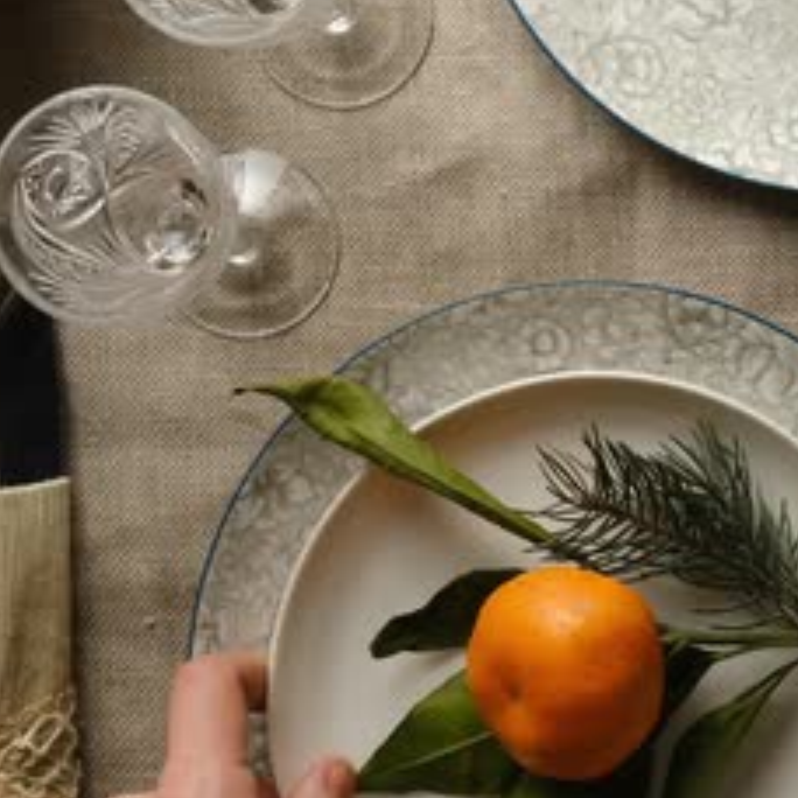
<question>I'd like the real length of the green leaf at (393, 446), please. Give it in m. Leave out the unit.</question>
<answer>0.108</answer>
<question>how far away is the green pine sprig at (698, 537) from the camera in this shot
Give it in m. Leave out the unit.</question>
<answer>0.956</answer>
